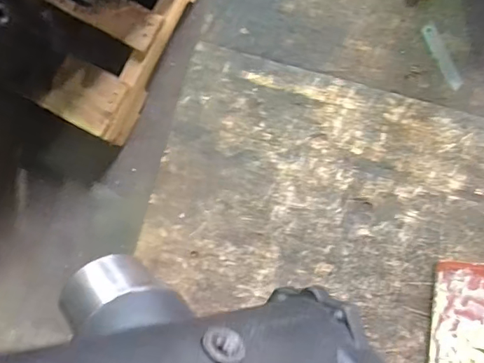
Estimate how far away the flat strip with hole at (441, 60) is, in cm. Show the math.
Endpoints: (426, 24), (458, 89)
Actual size ≈ 10.1 cm
Size in pixels = √((458 - 426)² + (89 - 24)²) = 72 px
Focal length ≈ 470 px
Distance from the camera = focal length · actual size / size in pixels = 470 · 10.1 / 72 = 65.9 cm
